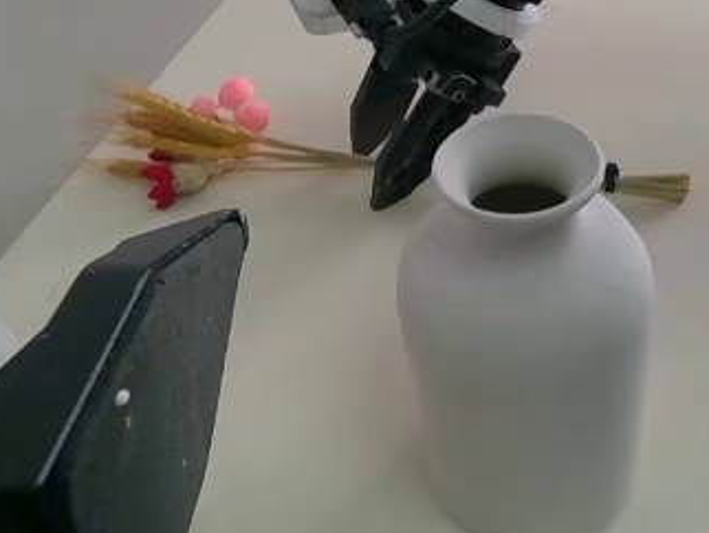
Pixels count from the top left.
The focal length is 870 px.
[request] Looking at this photo, what's the depth of point (461, 298)? Answer in m.
[reply] 0.235
[request] Ranking point (472, 20) and point (5, 283) by distance from the camera, which comes out farther?
[reply] point (5, 283)
[request] How far from point (630, 340) is point (461, 298)? Answer in m.
[reply] 0.051
[request] Depth to point (56, 388), please. Answer in m.
[reply] 0.068
[request] Looking at this photo, is point (630, 340) or point (637, 470) farther from where the picture was taken?
[reply] point (637, 470)
[request] I want to know how far point (5, 283) is from point (637, 470). Answer in m.
[reply] 0.303
